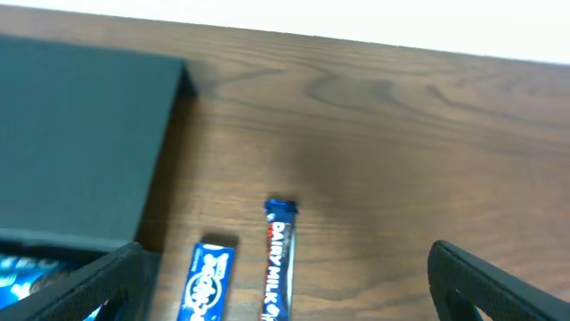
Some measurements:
With x increasing toward the image's left edge, which of the dark lid or the blue packet at pixel 205,294 has the larger x?
A. the blue packet
B. the dark lid
B. the dark lid

Is it false or true that the dark lid lies on the side of the blue packet at pixel 205,294 opposite the right?
A. true
B. false
A. true

Scanning the photo from top to bottom, which of the blue packet at pixel 205,294 or the dark lid would you reach first?
A. the dark lid
B. the blue packet
A. the dark lid

